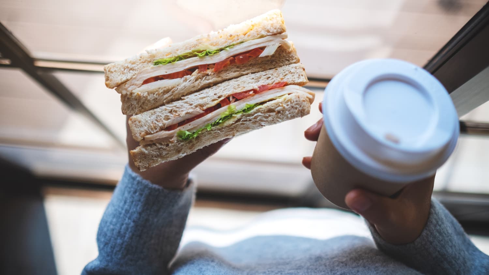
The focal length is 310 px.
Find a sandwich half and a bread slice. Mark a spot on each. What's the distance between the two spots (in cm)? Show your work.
Sandwich half: at (201, 62), depth ~ 21.4 cm
Bread slice: at (224, 130), depth ~ 21.5 cm
Gap across the image ~ 4.9 cm
Depth gap = 21.5 - 21.4 = 0.1 cm
Distance = sqrt(gap across the image**2 + depth gap**2) = sqrt(4.9**2 + 0.1**2) = 4.9 cm
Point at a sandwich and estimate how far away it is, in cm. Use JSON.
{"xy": [210, 89], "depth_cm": 21.9}
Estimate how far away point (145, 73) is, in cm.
21.4
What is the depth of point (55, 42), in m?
0.279
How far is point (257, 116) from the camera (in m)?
0.211
